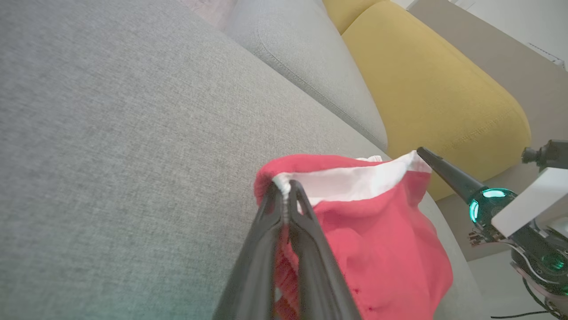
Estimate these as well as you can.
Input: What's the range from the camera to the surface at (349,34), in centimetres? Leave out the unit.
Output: 130.6
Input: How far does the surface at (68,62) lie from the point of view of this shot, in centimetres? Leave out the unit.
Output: 11.8
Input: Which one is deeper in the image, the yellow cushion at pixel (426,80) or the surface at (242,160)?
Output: yellow cushion at pixel (426,80)
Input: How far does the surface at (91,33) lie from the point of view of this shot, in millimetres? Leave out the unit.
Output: 138
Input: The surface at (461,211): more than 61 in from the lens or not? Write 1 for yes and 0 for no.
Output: 0
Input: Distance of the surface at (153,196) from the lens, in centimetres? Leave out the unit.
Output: 11.3
